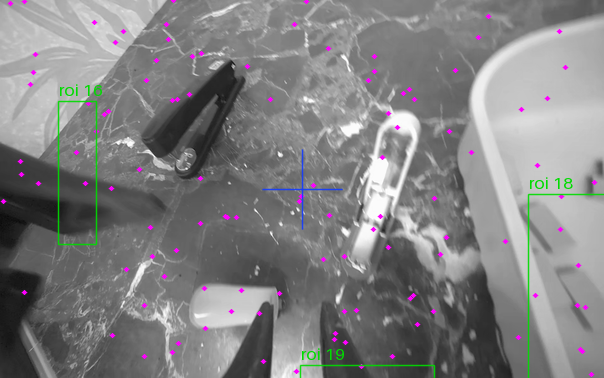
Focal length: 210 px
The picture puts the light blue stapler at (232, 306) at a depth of 14.6cm.
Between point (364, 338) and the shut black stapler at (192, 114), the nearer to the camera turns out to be point (364, 338).
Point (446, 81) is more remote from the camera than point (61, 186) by 12.1cm.
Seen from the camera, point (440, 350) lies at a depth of 13.6cm.
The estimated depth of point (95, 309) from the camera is 23.2cm.
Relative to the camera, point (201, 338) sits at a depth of 18.5cm.
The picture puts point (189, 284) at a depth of 20.9cm.
